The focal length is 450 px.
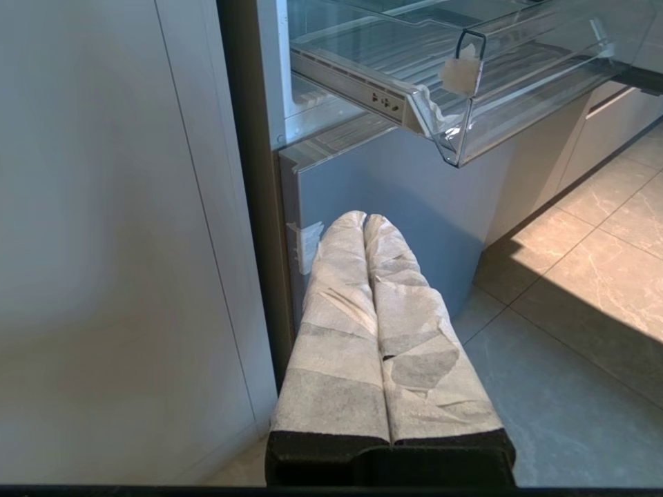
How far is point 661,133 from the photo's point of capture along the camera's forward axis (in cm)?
216.3

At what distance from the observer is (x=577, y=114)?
1387 millimetres

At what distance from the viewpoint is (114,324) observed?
62.4 cm

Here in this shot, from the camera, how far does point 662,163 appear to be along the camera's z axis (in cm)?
199.7

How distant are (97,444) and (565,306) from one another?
1.319 meters

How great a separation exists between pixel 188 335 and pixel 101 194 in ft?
1.008

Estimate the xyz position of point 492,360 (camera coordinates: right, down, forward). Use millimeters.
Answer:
(452, 315, 1288)

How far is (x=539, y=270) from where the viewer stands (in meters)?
1.541

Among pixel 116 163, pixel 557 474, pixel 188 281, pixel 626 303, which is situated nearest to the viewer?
pixel 116 163

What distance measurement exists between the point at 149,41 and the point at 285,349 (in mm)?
628

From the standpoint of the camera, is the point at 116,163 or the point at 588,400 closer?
the point at 116,163

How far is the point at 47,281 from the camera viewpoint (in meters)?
0.522

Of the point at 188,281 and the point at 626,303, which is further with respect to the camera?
the point at 626,303

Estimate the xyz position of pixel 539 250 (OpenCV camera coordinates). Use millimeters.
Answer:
(726, 4, 1606)

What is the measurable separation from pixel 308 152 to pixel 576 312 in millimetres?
1160

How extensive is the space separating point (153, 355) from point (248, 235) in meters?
0.242

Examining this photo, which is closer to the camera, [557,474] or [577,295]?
[557,474]

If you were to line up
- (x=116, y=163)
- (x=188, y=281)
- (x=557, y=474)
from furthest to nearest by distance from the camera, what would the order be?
(x=557, y=474), (x=188, y=281), (x=116, y=163)

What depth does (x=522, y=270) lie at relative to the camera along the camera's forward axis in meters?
1.534

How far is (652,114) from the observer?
80.47 inches

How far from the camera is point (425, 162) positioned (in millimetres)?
777

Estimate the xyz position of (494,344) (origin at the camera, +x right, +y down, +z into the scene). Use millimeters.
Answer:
(471, 276, 1326)

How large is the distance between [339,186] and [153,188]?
25.2 cm
